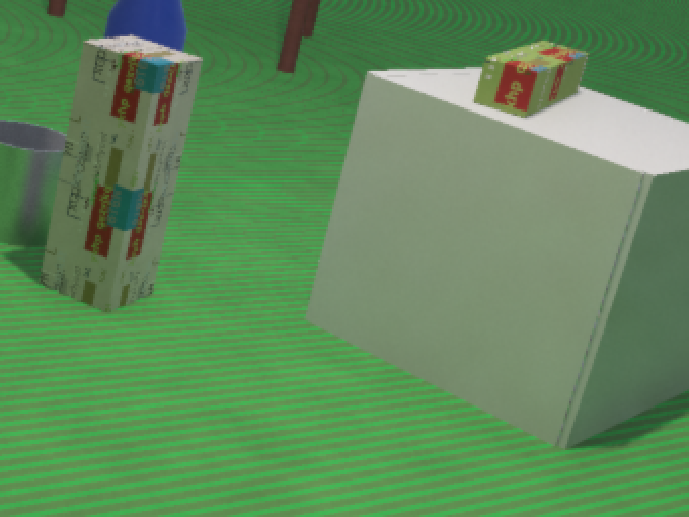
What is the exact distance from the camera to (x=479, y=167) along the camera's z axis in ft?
3.62

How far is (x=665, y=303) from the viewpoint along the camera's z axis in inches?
45.32

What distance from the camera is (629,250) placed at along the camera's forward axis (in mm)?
1045

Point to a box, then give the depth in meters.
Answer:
(529, 78), 1.113 meters

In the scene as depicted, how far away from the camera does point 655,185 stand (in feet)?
3.40

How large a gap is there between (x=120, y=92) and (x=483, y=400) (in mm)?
371

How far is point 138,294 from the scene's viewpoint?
1.16 metres

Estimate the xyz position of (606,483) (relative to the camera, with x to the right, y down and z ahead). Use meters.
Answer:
(0.190, 0.164, 1.053)

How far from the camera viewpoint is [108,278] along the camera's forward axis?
3.663ft

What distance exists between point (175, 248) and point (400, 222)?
260mm

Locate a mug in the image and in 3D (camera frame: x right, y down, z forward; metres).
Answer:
[13,181], at (-0.283, -0.066, 1.195)

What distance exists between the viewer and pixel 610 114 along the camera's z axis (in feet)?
4.04

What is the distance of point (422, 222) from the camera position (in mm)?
1138

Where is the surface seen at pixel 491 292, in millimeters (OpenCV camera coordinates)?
(113, 27, 1110)
